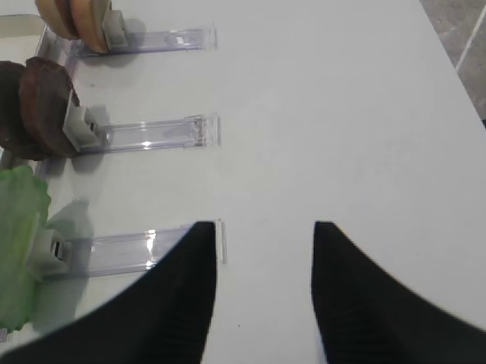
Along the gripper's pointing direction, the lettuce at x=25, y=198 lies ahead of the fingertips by 17.0cm.
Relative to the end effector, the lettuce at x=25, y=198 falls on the left.
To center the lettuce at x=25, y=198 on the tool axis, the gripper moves 17.5cm to the left and 5.8cm down.
